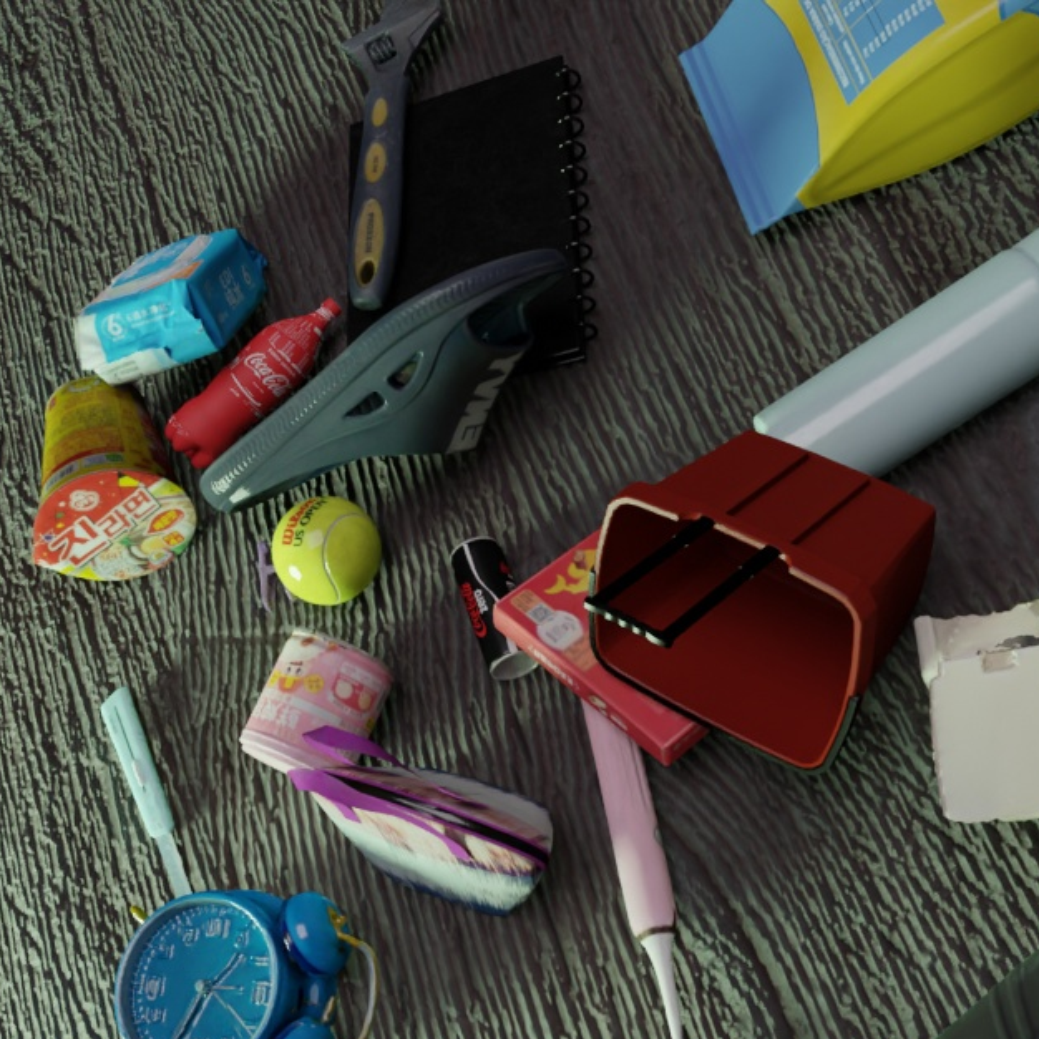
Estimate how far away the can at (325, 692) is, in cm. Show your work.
Endpoints: (344, 642), (281, 772)
Real size ≈ 8.3 cm
Size in pixels = √((344 - 281)² + (772 - 642)²) = 144 px
Focal length ≈ 1520 px
Distance from the camera = focal length · real size / size in pixels = 1520 · 8.3 / 144 = 87.6 cm
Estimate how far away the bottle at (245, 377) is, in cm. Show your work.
Endpoints: (173, 449), (339, 303)
Real size ≈ 14.5 cm
Size in pixels = √((339 - 173)² + (449 - 303)²) = 221 px
Distance from the camera = focal length · real size / size in pixels = 1520 · 14.5 / 221 = 99.7 cm
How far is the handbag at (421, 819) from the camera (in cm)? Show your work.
Endpoints: (286, 773), (545, 871)
Real size ≈ 14.0 cm
Size in pixels = √((545 - 286)² + (871 - 773)²) = 277 px
Distance from the camera = focal length · real size / size in pixels = 1520 · 14.0 / 277 = 76.8 cm
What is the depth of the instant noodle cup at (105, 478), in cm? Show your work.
Endpoints: (93, 375), (93, 581)
Real size ≈ 13.5 cm
Size in pixels = 581 - 375 = 206 px
Distance from the camera = focal length · real size / size in pixels = 1520 · 13.5 / 206 = 99.6 cm
